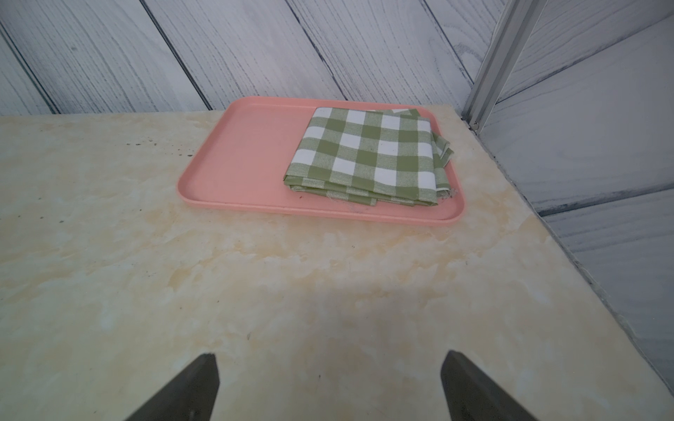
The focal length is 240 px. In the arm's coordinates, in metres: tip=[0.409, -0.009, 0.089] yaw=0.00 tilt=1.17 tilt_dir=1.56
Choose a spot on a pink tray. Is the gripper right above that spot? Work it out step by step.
Pink tray: pixel (232, 176)
Where the gripper would land: (331, 385)
Offset right in the image ≈ -0.111 m
Offset up in the image ≈ 0.178 m
Image right, in the arm's axes = (cos(yaw), sin(yaw)) = (cos(0.00), sin(0.00)) = (1.000, 0.000)
Image up, in the arm's axes = (-sin(yaw), cos(yaw)) = (0.000, 1.000)
Move = offset right × image right + offset up × image up = -0.111 × (1.000, 0.000) + 0.178 × (0.000, 1.000) = (-0.111, 0.178) m
New position = tip + move = (0.409, -0.009) + (-0.111, 0.178) = (0.298, 0.169) m
Distance to move = √((-0.111)² + 0.178²) = 0.210 m
Lined up (within 0.02 m)? 0.210 ≥ 0.02, so no
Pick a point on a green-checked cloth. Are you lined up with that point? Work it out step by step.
Green-checked cloth: pixel (368, 156)
Where the gripper would land: (331, 385)
Offset right in the image ≈ 0.040 m
Offset up in the image ≈ 0.200 m
Image right, in the arm's axes = (cos(yaw), sin(yaw)) = (cos(0.00), sin(0.00)) = (1.000, 0.000)
Image up, in the arm's axes = (-sin(yaw), cos(yaw)) = (0.000, 1.000)
Move = offset right × image right + offset up × image up = 0.040 × (1.000, 0.000) + 0.200 × (0.000, 1.000) = (0.040, 0.200) m
New position = tip + move = (0.409, -0.009) + (0.040, 0.200) = (0.449, 0.191) m
Distance to move = √(0.040² + 0.200²) = 0.204 m
Lined up (within 0.02 m)? 0.204 ≥ 0.02, so no
